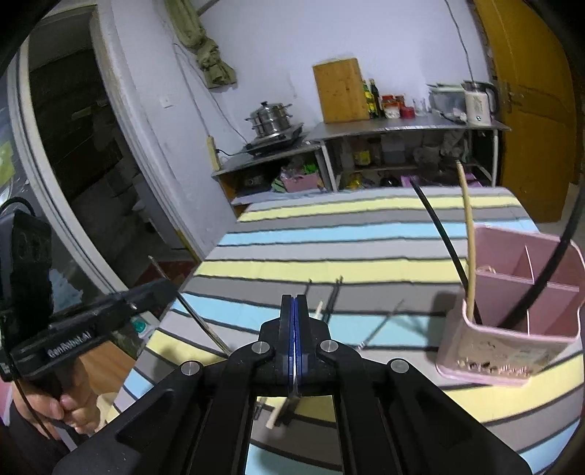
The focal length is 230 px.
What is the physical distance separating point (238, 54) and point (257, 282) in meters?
1.704

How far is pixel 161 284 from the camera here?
147 mm

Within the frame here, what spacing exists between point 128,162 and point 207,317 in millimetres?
3074

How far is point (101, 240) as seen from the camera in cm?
236.1

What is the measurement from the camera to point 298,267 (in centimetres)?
40.4

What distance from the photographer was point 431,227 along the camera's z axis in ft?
1.193

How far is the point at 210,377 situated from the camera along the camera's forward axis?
66 millimetres

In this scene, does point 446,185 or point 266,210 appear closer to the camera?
point 266,210

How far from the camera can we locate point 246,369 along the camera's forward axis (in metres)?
0.067

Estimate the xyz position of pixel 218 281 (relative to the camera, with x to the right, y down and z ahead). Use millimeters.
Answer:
(-147, 74, 444)

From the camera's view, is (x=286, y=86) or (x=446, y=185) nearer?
(x=446, y=185)

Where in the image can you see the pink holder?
(493, 350)

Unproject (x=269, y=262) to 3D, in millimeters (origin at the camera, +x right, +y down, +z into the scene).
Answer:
(-41, 35, 441)

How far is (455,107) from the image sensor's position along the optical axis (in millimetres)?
854

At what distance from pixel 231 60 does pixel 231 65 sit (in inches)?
1.80

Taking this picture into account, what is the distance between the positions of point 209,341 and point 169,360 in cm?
9.0

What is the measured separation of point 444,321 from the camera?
0.229 m
